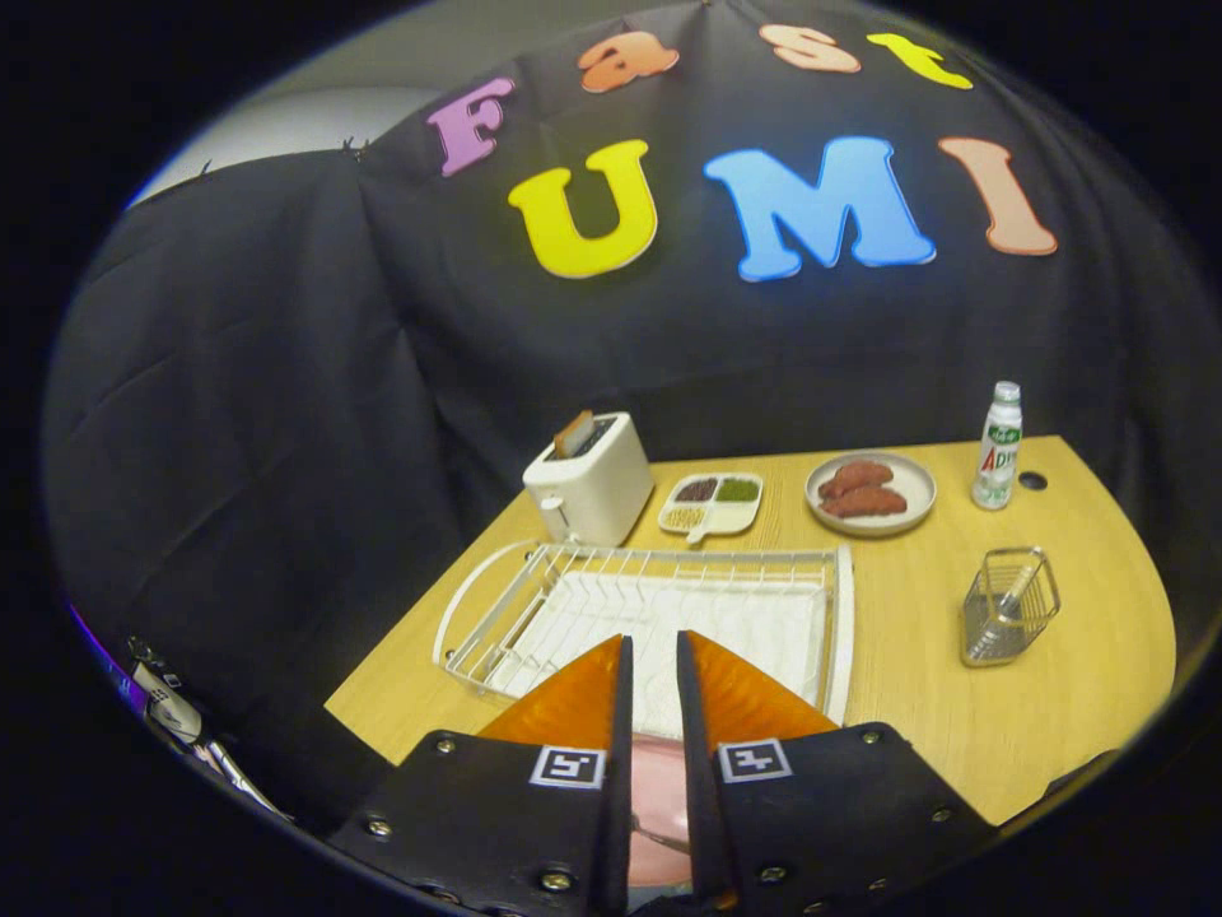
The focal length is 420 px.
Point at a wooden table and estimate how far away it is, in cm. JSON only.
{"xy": [920, 688], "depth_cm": 28.0}
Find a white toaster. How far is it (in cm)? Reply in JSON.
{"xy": [589, 484], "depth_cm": 57.1}
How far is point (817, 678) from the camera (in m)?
0.320
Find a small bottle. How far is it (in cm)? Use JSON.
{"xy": [999, 445], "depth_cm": 40.1}
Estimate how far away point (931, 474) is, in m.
0.529
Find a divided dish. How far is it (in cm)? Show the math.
Pixel: (713, 502)
Endpoints: (661, 509), (758, 509)
Size in pixels = 758 − 661 = 97 px
True size ≈ 15.8 cm
Distance = focal length × true size ÷ size in pixels = 420 × 15.8 ÷ 97 = 68.4 cm
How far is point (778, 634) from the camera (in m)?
0.393
